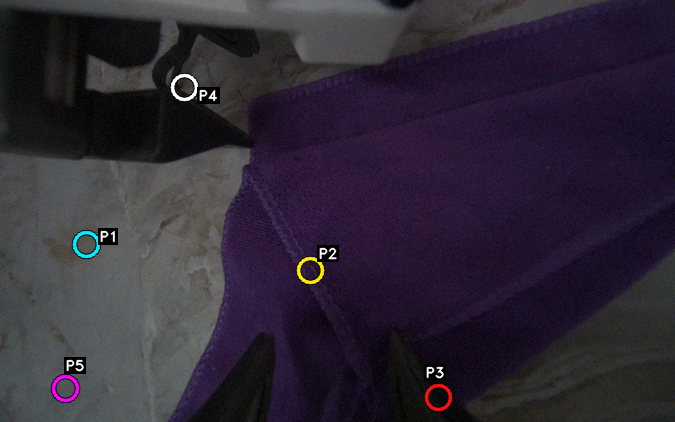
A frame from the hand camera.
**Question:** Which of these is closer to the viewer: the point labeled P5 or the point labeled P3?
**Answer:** Should be the point labeled P3.

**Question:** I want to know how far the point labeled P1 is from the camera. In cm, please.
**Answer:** That's 17 centimeters.

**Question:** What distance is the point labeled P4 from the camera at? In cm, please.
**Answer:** Roughly 18 centimeters.

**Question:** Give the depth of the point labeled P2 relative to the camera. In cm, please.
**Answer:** Roughly 11 centimeters from the viewpoint.

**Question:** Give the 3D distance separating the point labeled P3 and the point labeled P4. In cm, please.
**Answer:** They're about 22 centimeters apart.

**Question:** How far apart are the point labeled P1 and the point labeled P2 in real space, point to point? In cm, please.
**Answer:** Somewhere around 18 centimeters.

